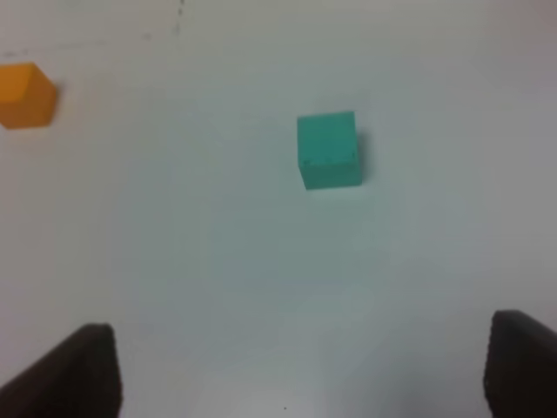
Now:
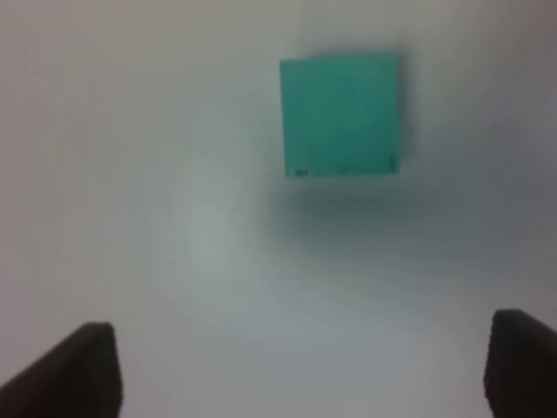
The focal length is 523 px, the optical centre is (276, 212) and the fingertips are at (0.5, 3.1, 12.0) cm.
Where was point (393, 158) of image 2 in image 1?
[355, 152]
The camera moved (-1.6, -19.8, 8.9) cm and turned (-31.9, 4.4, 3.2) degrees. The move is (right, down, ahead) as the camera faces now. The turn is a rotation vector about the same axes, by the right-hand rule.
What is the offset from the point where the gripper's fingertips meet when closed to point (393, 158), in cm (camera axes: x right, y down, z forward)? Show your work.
In image 1: (355, 152)
Lens distortion: small
Corrected for the turn = (355, 152) rotated by (31.9, -4.4, -3.2) degrees = (315, -205)
Disparity in y = -205 − 158 = -363 px
Pixels from centre = -205 − 212 = -417 px
Depth = (focal length × move down − pixels from centre × move ahead) / disparity = (523 × (-19.8) − (-417) × 8.9) / (-363) = (-10355.4 − (-3711.3)) / (-363) = -6644.1 / (-363) = 18.3 cm
Right of the camera = (x − centre x) × depth / focal length = (393 − 276) × 18.3 / 523 = 4.1 cm
Down from the camera = (y − centre y) × depth / focal length = (158 − 212) × 18.3 / 523 = -1.9 cm
From the fingertips = (right, down, depth) − fingertips = (4.1, -1.9, 18.3) − (0.5, 3.1, 12.0) = (3.6, -5.0, 6.3) cm
Between the fingers? no
